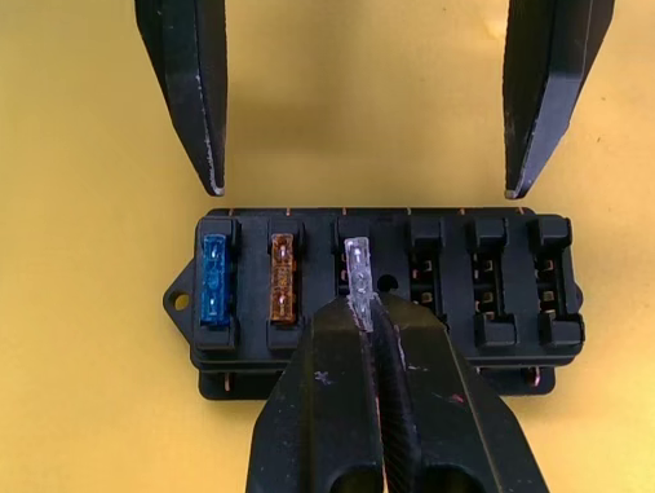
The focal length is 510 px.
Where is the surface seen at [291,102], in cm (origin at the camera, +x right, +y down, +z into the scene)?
(-1.1, -4.4, 16.0)

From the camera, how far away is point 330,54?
0.543ft

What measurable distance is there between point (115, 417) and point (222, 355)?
40 millimetres

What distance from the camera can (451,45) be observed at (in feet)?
0.551

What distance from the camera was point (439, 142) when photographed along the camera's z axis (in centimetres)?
15.8

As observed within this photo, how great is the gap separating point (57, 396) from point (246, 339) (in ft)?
0.189

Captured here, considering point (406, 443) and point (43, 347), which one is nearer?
point (406, 443)

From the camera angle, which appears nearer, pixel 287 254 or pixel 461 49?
pixel 287 254

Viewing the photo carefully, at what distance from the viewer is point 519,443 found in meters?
0.062

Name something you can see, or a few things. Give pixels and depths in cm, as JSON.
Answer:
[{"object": "grey fuse", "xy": [355, 272], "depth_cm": 10.8}]

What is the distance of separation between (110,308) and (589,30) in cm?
13.3

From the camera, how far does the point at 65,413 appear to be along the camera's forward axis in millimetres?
130

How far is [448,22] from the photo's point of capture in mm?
170

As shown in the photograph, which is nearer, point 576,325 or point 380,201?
point 576,325

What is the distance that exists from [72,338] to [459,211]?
10.9cm

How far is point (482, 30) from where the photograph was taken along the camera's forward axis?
17.0 cm

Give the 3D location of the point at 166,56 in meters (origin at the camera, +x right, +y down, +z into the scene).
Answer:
(-0.035, -0.041, 0.111)

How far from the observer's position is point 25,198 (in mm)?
148
